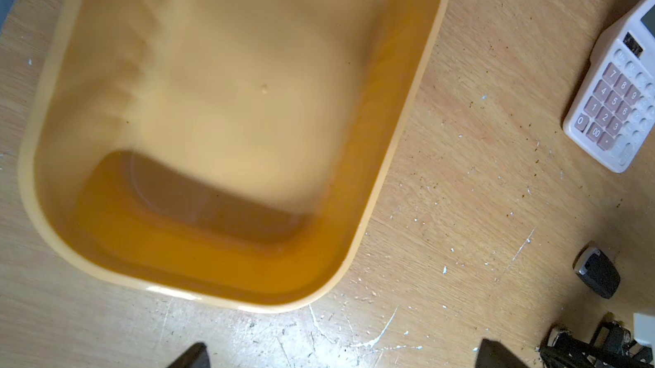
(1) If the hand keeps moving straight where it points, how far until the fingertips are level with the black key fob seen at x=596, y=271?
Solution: Close to 21.2 cm.
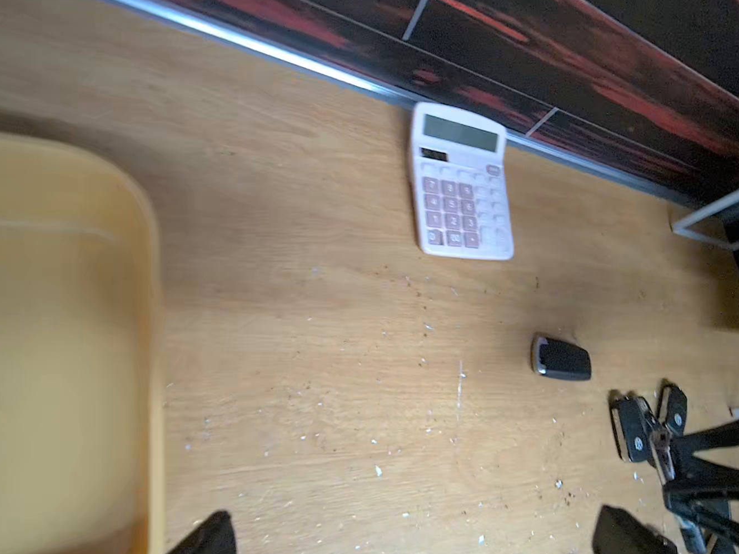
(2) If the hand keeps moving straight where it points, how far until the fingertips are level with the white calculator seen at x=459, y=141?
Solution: Close to 38.6 cm.
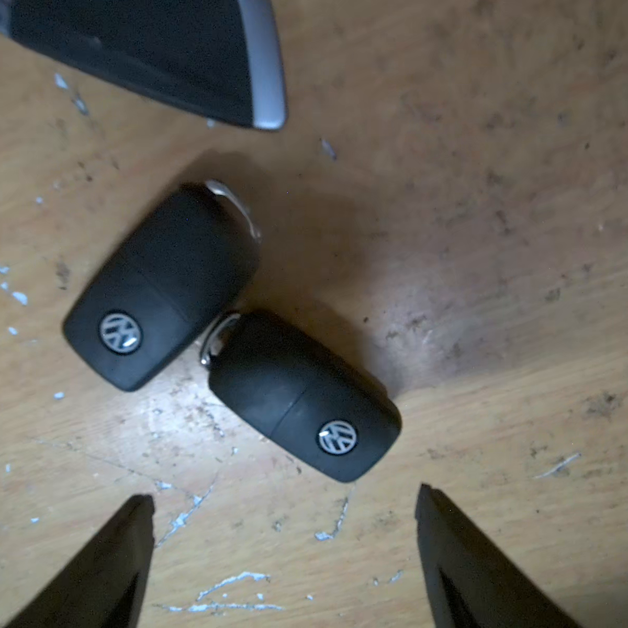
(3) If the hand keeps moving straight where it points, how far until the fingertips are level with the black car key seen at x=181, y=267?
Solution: Close to 3.1 cm.
